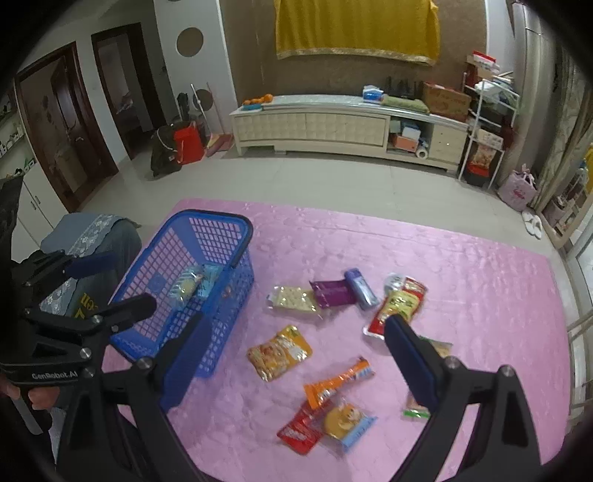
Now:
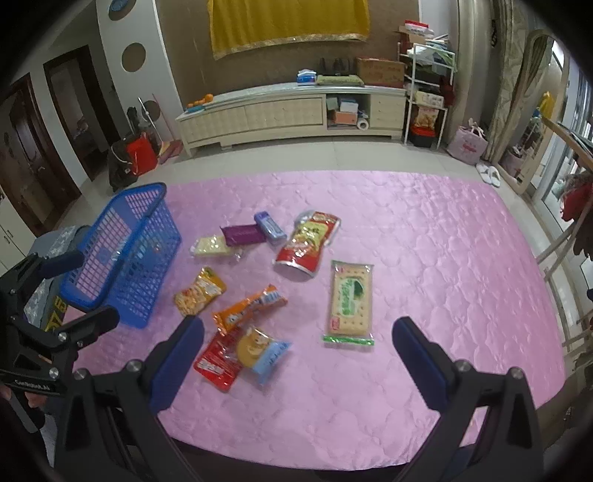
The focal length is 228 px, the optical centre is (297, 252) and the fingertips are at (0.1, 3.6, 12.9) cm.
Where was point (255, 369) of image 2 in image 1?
[343, 442]
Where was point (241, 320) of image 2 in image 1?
[334, 395]
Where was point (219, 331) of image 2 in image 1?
[308, 401]
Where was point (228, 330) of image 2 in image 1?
[320, 404]
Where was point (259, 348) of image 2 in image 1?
[350, 423]
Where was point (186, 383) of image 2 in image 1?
[261, 442]
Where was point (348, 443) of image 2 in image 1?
out of view
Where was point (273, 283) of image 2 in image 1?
[363, 355]
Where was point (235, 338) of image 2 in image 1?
[325, 411]
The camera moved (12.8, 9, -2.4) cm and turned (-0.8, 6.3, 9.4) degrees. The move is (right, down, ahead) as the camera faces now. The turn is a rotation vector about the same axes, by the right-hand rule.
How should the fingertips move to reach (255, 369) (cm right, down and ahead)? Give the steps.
In image 1: (343, 442)
Lens distortion: too large to triangulate
Depth by eye ≈ 25.1 cm
Right of the camera ≈ -5.2 cm
Down from the camera ≈ 14.5 cm
Offset = (right, down, depth) - fingertips = (-5.2, 14.5, 25.1) - (0.1, 3.6, 12.9) = (-5.3, 10.9, 12.2) cm
Would the fingertips close on that exact spot? no
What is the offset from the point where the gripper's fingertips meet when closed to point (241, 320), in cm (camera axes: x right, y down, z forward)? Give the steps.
In image 1: (334, 395)
Lens distortion: too large to triangulate
Depth by eye ≈ 29.8 cm
Right of the camera ≈ -7.8 cm
Down from the camera ≈ 9.4 cm
Offset = (right, down, depth) - fingertips = (-7.8, 9.4, 29.8) - (0.1, 3.6, 12.9) = (-7.9, 5.8, 16.9) cm
Would the fingertips close on that exact spot? no
